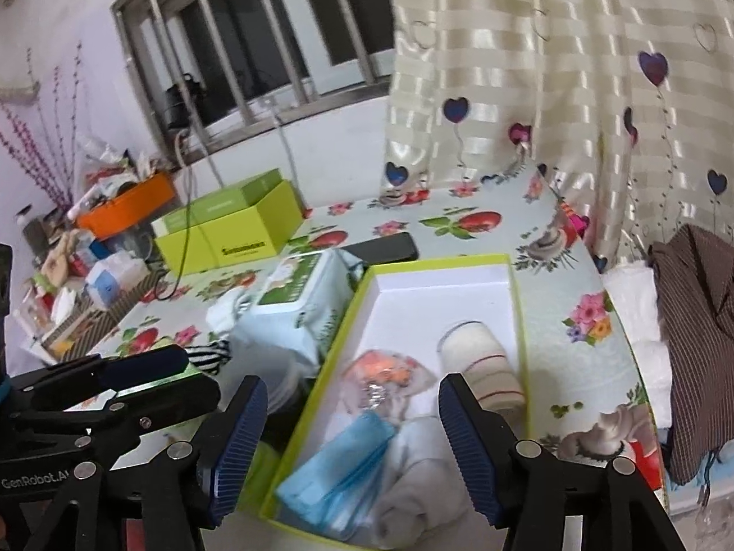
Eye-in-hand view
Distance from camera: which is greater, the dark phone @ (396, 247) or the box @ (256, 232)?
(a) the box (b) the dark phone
(a) the box
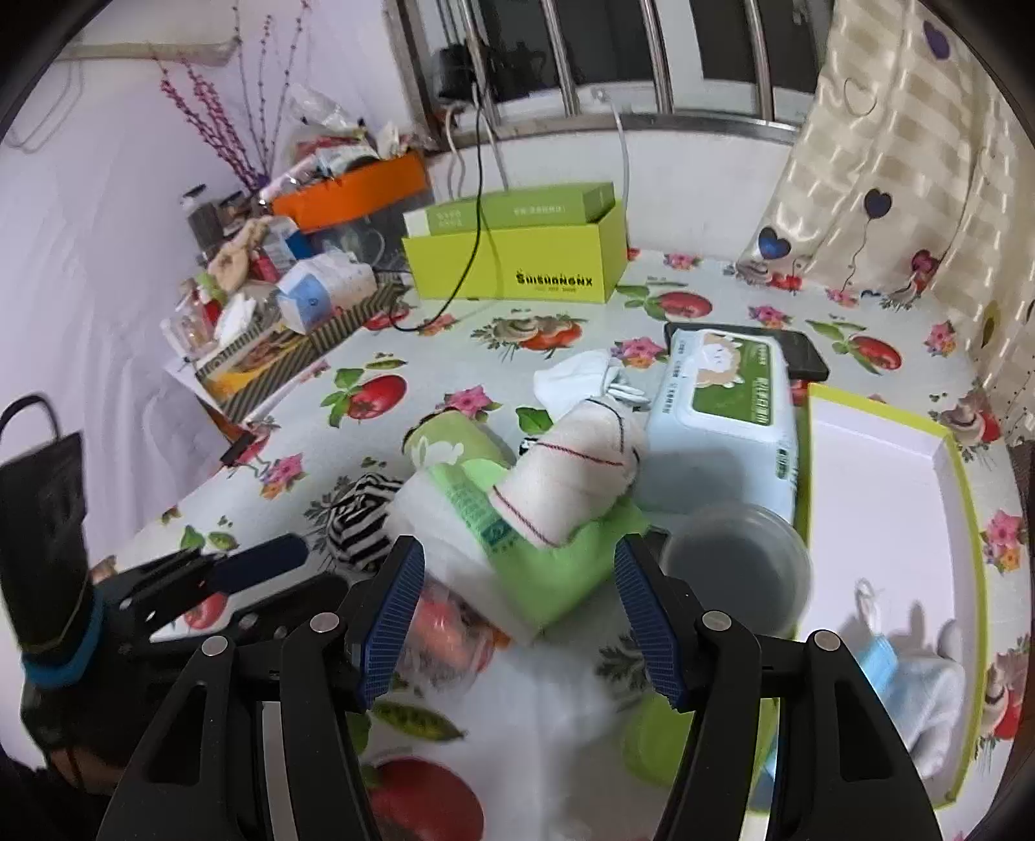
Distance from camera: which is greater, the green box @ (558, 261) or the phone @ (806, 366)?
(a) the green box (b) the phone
(a) the green box
